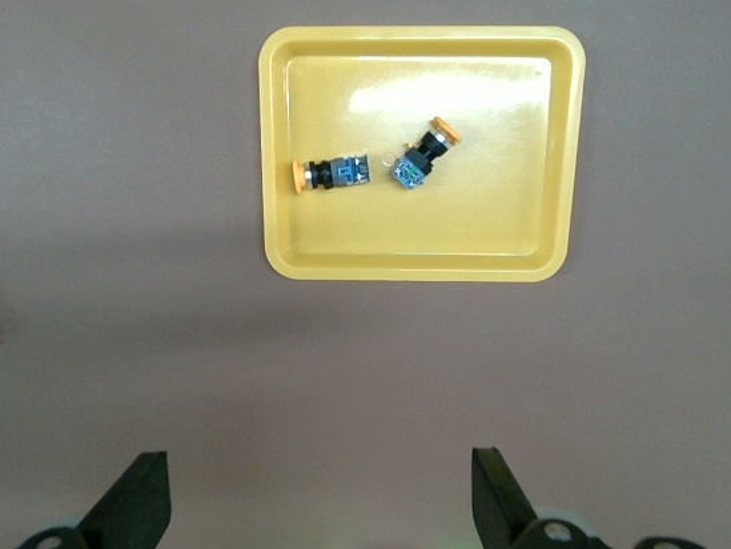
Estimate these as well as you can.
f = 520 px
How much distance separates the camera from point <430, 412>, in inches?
Somewhere near 25.3 inches.
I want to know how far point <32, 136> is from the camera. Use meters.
Approximately 0.573 meters.
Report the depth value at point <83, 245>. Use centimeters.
Maybe 60.2 centimeters.
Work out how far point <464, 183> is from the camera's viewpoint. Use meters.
Maybe 0.578 meters.
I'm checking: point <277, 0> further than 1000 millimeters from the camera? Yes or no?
No.
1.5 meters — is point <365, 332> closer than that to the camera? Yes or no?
Yes.
